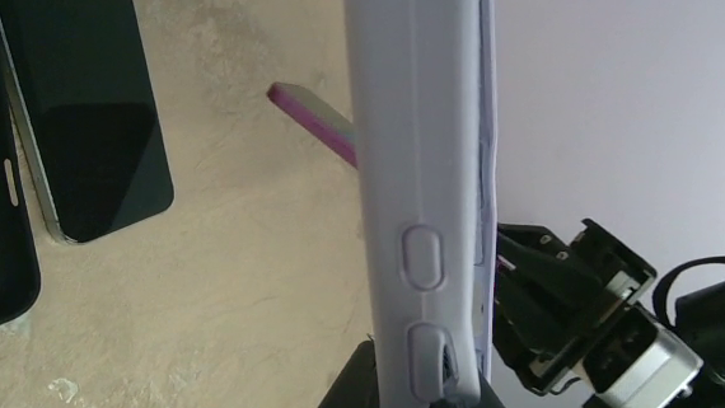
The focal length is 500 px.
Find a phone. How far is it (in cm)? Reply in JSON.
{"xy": [73, 54], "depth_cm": 22.5}
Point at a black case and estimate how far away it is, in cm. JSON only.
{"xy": [15, 259], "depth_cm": 19.9}
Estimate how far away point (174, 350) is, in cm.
28.6
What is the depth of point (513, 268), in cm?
24.2
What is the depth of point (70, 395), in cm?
22.6
